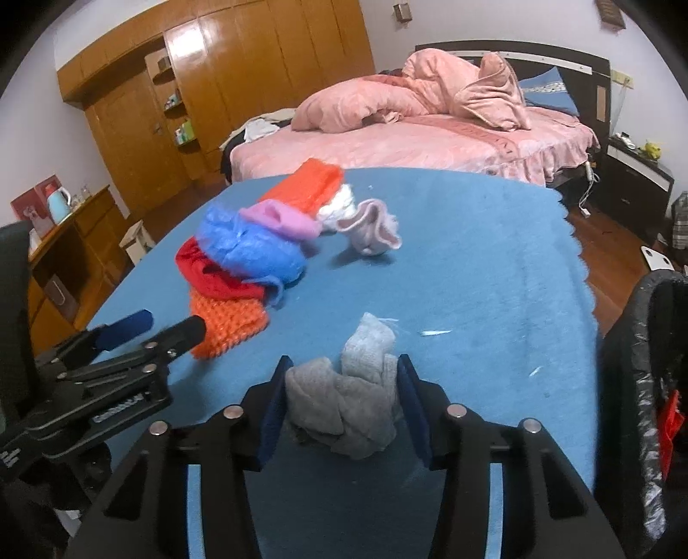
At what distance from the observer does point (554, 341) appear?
13.0 centimetres

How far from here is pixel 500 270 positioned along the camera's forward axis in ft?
0.596

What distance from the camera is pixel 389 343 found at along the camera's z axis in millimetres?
123

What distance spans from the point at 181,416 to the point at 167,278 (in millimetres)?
204

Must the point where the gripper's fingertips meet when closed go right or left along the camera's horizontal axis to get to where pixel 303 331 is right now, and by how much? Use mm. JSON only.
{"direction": "left", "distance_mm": 29}

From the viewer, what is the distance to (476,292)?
0.173 m

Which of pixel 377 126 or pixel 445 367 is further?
pixel 377 126

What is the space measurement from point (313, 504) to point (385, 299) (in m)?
0.139

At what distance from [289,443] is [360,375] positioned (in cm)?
6.1

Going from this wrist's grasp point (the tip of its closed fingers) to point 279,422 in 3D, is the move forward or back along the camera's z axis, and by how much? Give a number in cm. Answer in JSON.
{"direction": "back", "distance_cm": 4.0}

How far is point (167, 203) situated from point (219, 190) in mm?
1055

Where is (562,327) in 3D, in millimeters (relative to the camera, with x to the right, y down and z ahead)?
(150, 23, 135)

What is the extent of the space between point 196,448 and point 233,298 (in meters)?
0.146

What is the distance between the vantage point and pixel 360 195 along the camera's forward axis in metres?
0.311

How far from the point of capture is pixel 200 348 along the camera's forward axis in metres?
0.175

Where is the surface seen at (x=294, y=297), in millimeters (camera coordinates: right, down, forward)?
(-39, 3, 207)

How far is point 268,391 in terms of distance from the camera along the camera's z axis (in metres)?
0.091

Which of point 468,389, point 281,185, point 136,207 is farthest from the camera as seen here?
point 136,207

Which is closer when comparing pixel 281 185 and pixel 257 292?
pixel 257 292

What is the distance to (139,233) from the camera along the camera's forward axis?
1480mm

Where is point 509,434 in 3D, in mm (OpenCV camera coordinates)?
(54, 46, 65)

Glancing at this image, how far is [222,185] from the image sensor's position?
243.9cm

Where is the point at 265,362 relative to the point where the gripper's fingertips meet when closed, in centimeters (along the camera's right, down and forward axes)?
(-5.4, 0.9, 4.0)

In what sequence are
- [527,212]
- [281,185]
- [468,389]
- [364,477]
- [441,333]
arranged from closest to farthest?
1. [364,477]
2. [468,389]
3. [441,333]
4. [527,212]
5. [281,185]

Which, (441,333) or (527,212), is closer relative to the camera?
(441,333)

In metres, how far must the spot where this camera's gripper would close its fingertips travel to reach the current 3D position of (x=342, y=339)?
0.041

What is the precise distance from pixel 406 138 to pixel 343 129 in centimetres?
28.6
